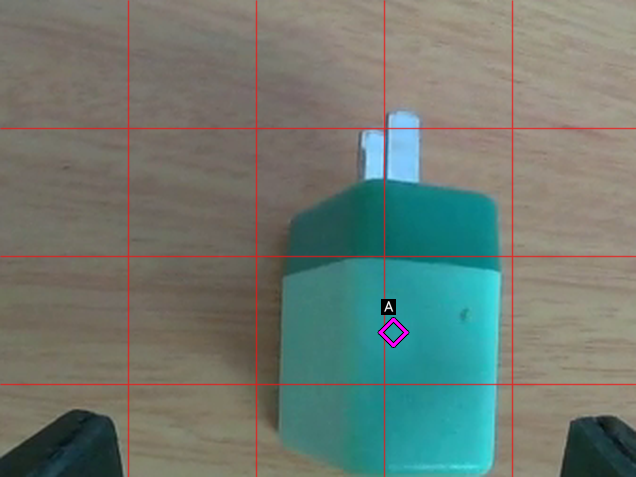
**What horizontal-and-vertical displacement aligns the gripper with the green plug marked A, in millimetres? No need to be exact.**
right 7, up 6

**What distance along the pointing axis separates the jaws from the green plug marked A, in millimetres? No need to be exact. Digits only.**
18

